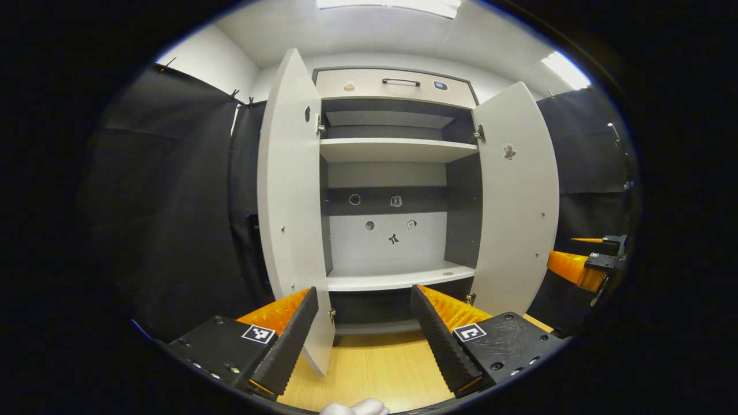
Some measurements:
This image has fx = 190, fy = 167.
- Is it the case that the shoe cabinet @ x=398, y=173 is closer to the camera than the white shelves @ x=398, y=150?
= Nope.
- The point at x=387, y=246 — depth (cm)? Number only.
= 74
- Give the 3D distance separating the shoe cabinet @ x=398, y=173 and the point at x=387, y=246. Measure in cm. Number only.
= 34
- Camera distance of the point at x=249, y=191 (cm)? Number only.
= 80
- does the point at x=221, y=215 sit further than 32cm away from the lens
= Yep.
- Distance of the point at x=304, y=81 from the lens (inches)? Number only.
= 10
